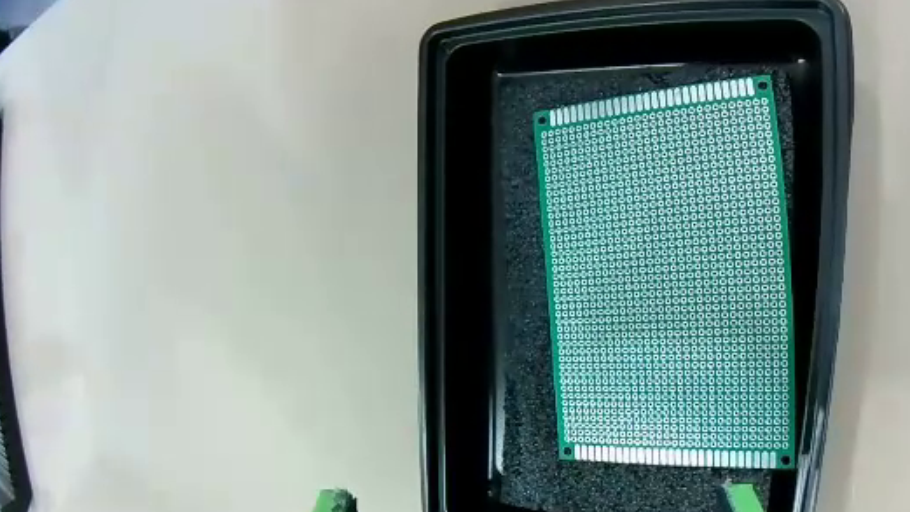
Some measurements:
[request] How long is it, the thin green circuit board seen at (661,184)?
(A) 12.2 cm
(B) 7.9 cm
(C) 19.0 cm
(D) 5.1 cm
[reply] (A)
[request] farther from camera: the thin green circuit board seen at (661,184) or the shallow black tray?
(A) the shallow black tray
(B) the thin green circuit board
[reply] (B)
